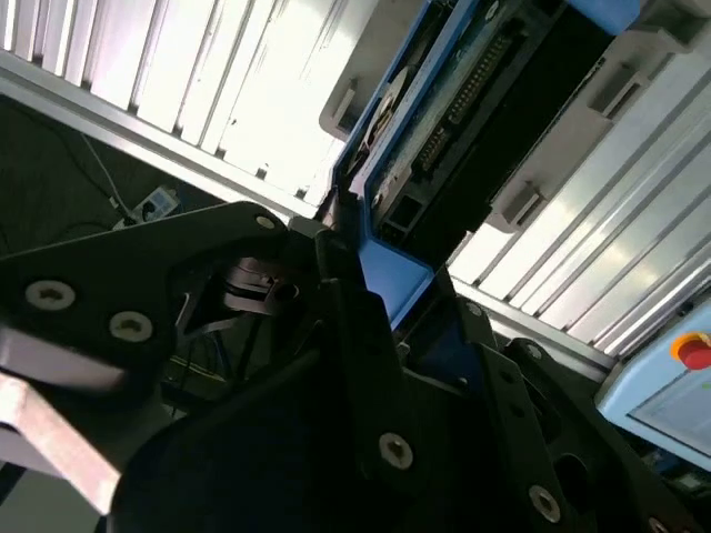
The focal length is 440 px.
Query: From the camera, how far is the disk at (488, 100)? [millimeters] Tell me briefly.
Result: The camera sees the disk at (488, 100) at a depth of 99 mm.
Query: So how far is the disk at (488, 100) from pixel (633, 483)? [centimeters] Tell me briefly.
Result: The 3D distance between the disk at (488, 100) and pixel (633, 483) comes to 8.4 cm.
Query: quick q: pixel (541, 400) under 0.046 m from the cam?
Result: no
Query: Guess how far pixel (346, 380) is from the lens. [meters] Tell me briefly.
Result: Measured from the camera, pixel (346, 380) is 0.071 m away.
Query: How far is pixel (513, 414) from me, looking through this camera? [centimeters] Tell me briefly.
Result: Along the camera's viewing axis, pixel (513, 414) is 8.3 cm out.
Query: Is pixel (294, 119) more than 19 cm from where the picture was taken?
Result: yes
